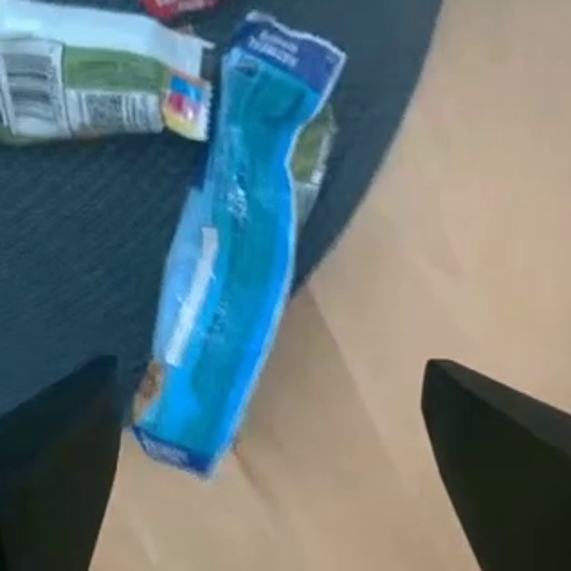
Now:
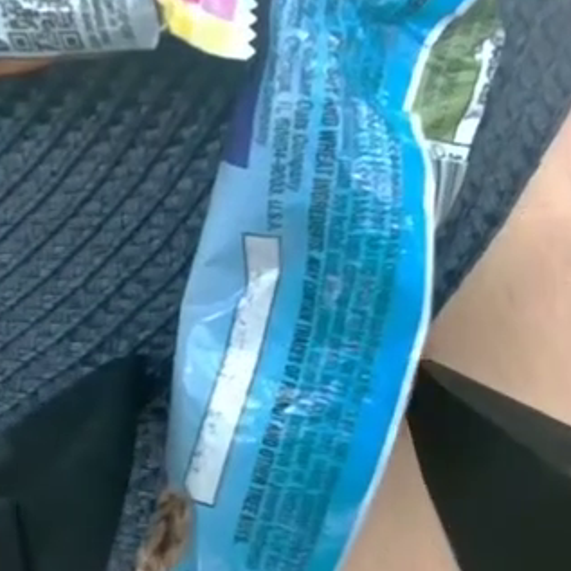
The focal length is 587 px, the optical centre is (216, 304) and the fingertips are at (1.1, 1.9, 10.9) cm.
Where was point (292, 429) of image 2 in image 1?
[221, 329]
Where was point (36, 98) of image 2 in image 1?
[93, 147]
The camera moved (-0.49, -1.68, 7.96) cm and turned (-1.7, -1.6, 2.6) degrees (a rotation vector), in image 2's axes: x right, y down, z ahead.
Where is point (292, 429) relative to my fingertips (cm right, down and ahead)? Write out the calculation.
In image 1: (221, 329)
Lens distortion: small
With the camera's turn undone = (221, 329) rotated by (1.7, 1.6, -2.6) degrees = (238, 311)
Parallax in y = 311 - 429 = -118 px
Pixels from centre = 311 - 304 = 7 px
Depth = (focal length * move down - pixels from centre * move ahead) / parallax = (587 * (-1.68) - 7 * 7.96) / (-118) = (-986.16 - 55.72) / (-118) = -1041.88 / (-118) = 8.8 cm
Right of the camera = (x - centre x) * depth / focal length = (292 - 216) * 8.8 / 587 = 1.1 cm
Down from the camera = (y - centre y) * depth / focal length = (429 - 304) * 8.8 / 587 = 1.9 cm
Offset = (right, down, depth) - fingertips = (1.1, 1.9, 8.8) - (1.1, 1.9, 10.9) = (0.0, 0.0, -2.1) cm
Is that point where the fingertips would close? yes
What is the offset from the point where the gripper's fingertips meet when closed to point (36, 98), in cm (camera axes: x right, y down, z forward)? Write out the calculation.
In image 1: (93, 147)
Lens distortion: small
With the camera's turn undone = (93, 147) rotated by (1.7, 1.6, -2.6) degrees = (102, 135)
Parallax in x = 102 - 36 = 66 px
Pixels from centre = 102 - 216 = -114 px
Depth = (focal length * move right - pixels from centre * move ahead) / parallax = (587 * (-0.49) - (-114) * 7.96) / 66 = (-287.63 - (-907.44)) / 66 = 619.81 / 66 = 9.4 cm
Right of the camera = (x - centre x) * depth / focal length = (36 - 216) * 9.4 / 587 = -2.9 cm
Down from the camera = (y - centre y) * depth / focal length = (98 - 304) * 9.4 / 587 = -3.3 cm
Offset = (right, down, depth) - fingertips = (-2.9, -3.3, 9.4) - (1.1, 1.9, 10.9) = (-4.0, -5.2, -1.5) cm
Is that point where the fingertips would close? no
